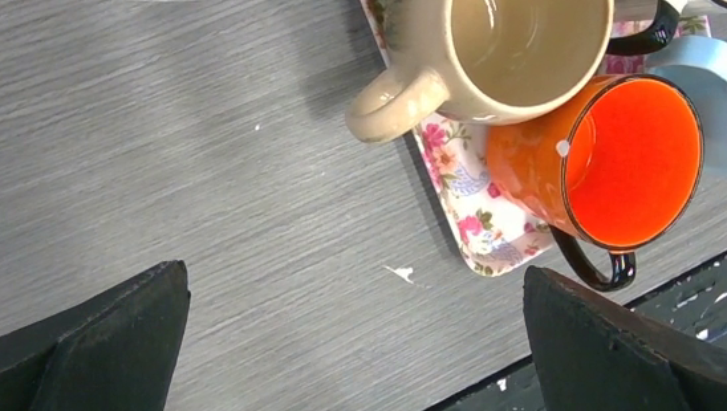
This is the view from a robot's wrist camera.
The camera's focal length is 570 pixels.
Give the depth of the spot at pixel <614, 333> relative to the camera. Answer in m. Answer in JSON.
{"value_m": 0.096}
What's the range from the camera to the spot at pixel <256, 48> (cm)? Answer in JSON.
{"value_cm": 30.7}
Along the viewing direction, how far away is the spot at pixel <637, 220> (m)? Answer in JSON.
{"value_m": 0.308}
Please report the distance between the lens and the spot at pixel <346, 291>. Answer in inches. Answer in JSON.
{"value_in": 13.9}
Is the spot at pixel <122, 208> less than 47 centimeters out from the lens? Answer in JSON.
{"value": true}
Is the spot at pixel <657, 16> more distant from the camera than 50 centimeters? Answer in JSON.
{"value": false}
